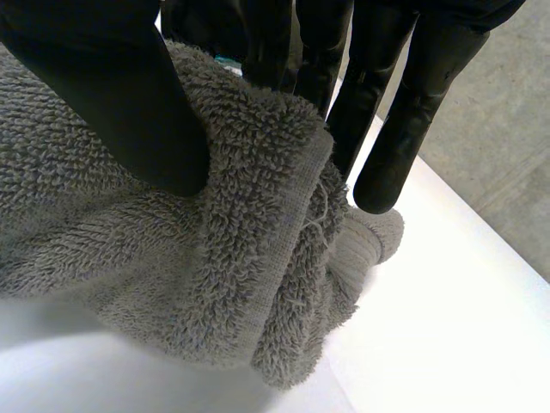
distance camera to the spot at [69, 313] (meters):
0.161
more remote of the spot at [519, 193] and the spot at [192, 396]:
spot at [519, 193]
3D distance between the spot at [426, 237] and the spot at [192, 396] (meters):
0.357
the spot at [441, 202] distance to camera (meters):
0.562
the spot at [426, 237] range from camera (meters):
0.426
